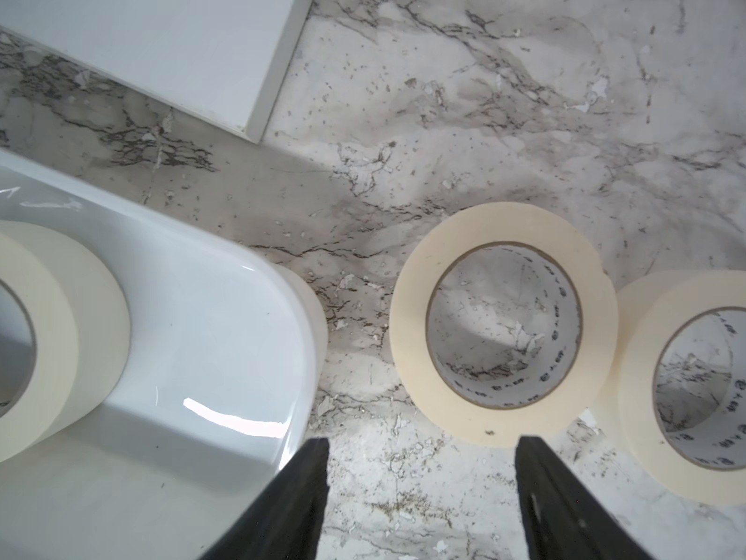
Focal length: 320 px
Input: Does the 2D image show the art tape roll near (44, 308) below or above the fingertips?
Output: Above.
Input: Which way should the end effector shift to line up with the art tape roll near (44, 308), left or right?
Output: Left.
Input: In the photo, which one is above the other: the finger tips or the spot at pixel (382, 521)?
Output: The finger tips.
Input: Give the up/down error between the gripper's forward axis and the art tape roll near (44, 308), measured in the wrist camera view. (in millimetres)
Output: Up: 11 mm.
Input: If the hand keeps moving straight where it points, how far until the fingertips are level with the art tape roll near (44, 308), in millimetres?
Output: Approximately 63 mm.
